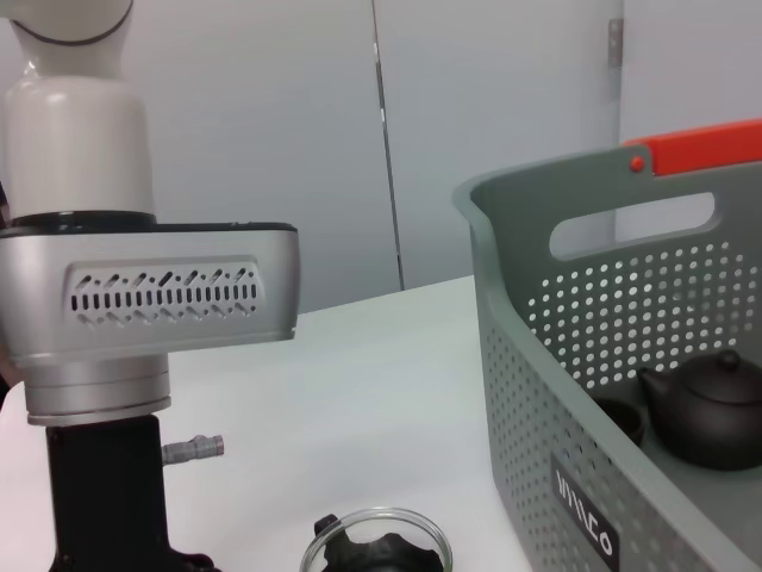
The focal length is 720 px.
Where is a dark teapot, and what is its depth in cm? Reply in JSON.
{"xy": [703, 411], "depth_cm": 43.1}
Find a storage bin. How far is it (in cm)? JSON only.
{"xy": [560, 393], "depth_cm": 27.6}
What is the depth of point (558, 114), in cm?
75.3
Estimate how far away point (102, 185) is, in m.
0.282
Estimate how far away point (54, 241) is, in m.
0.263
